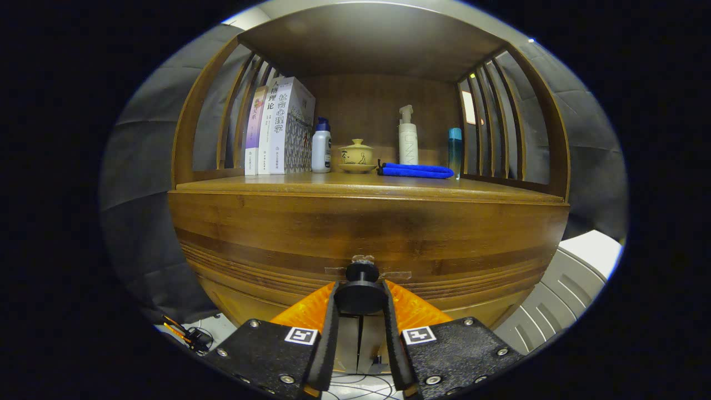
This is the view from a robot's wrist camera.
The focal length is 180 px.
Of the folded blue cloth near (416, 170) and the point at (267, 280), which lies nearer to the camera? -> The nearer one is the point at (267, 280).
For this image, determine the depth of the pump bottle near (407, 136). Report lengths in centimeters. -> Its depth is about 38.1 cm.
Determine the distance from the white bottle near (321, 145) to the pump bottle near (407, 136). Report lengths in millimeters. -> About 197 mm apart.
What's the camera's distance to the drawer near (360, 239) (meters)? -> The depth is 0.145 m.
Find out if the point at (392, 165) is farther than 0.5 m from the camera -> No.
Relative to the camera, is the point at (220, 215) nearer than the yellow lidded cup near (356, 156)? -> Yes.
